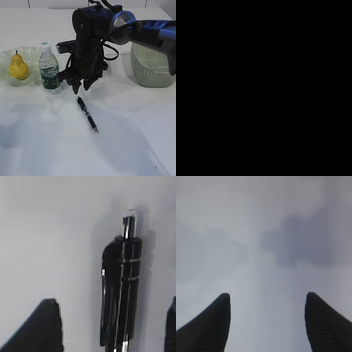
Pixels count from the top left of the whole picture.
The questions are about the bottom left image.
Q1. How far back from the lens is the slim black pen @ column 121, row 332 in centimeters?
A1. about 17.6 cm

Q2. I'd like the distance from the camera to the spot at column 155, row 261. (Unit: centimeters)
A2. about 17.6 cm

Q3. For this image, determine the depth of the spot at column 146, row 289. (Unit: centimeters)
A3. about 18.0 cm

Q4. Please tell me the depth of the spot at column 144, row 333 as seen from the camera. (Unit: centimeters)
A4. about 18.5 cm

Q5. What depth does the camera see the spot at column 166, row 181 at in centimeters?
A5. about 16.7 cm

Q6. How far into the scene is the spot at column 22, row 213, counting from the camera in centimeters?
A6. about 17.8 cm

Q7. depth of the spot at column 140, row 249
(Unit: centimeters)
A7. about 17.1 cm

